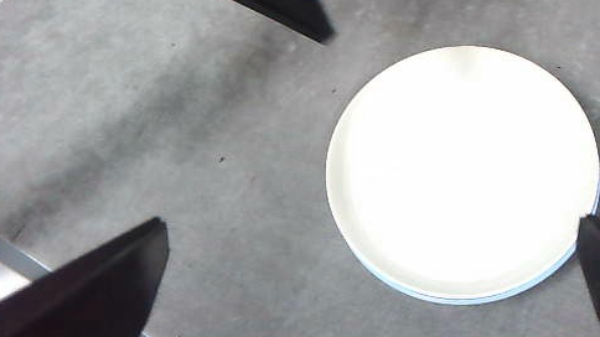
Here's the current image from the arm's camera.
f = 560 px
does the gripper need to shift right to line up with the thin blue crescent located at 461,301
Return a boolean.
true
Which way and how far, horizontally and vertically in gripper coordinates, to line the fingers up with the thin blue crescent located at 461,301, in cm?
right: 6.0; down: 19.0
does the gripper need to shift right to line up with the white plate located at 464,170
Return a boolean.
true
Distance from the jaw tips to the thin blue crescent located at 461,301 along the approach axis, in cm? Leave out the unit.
19.7
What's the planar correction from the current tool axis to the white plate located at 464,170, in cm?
right: 7.3; down: 14.0
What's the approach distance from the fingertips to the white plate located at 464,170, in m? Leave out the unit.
0.287
